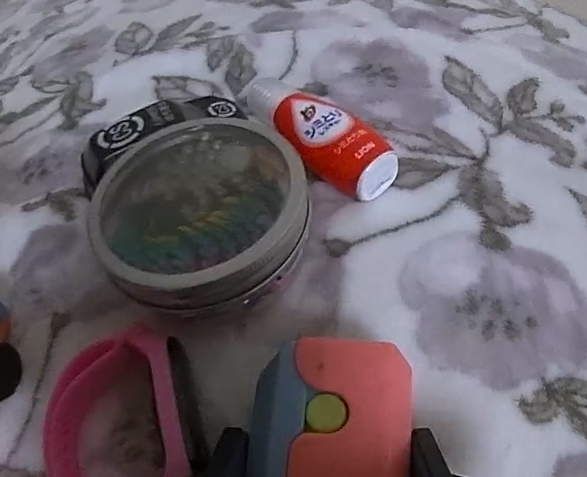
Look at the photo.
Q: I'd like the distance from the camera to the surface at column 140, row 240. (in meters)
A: ~0.128 m
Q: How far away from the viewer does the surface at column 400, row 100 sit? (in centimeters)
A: ~20.2 cm
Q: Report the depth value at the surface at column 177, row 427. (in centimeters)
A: ~10.5 cm
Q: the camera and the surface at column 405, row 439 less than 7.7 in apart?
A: yes
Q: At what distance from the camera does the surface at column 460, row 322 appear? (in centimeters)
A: ~13.6 cm
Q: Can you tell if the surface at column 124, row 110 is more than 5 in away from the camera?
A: yes
